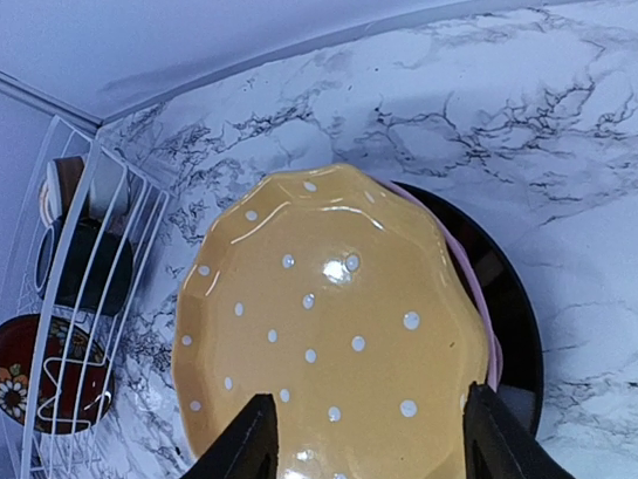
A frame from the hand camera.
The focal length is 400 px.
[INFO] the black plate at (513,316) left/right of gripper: right
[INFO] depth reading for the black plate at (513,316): 6.5 inches
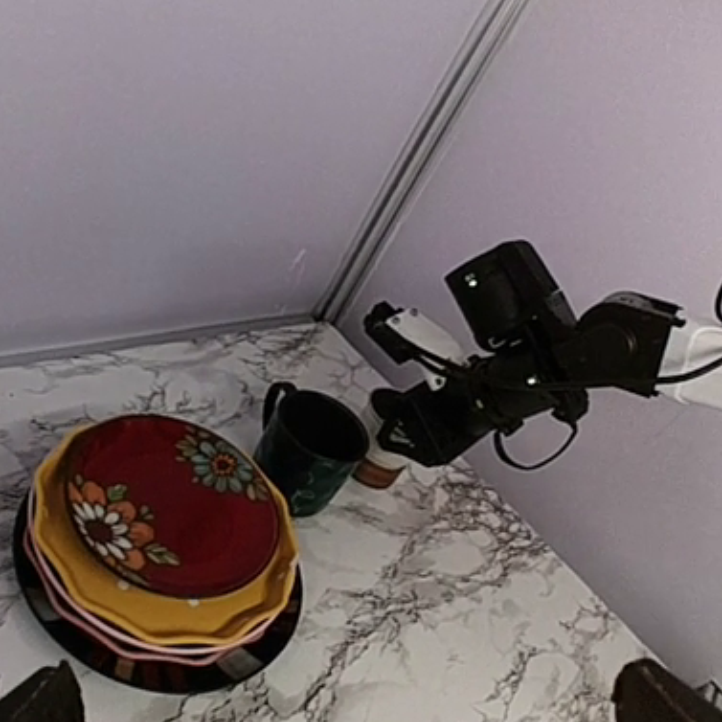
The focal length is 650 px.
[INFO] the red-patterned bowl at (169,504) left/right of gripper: left
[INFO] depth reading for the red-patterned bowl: 17.7 inches
